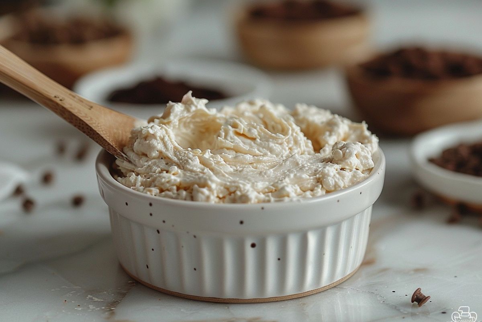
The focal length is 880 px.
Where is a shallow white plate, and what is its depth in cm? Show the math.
Pixel: (176, 71)
Opposite edges: (74, 87), (268, 79)
Apparent size = sqrt((268 - 74)^2 + (87 - 79)^2) = 194 px
Real size ≈ 12.1 cm
Distance = focal length * real size / apparent size = 880 * 12.1 / 194 = 54.9 cm
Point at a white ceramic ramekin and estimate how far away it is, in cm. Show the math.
Pixel: (240, 242)
Opposite edges: (115, 239), (366, 242)
Apparent size = sqrt((366 - 115)^2 + (242 - 239)^2) = 251 px
Real size ≈ 9.5 cm
Distance = focal length * real size / apparent size = 880 * 9.5 / 251 = 33.3 cm
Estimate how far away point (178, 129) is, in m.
0.357
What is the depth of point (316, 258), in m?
0.337
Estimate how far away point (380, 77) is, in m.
0.492
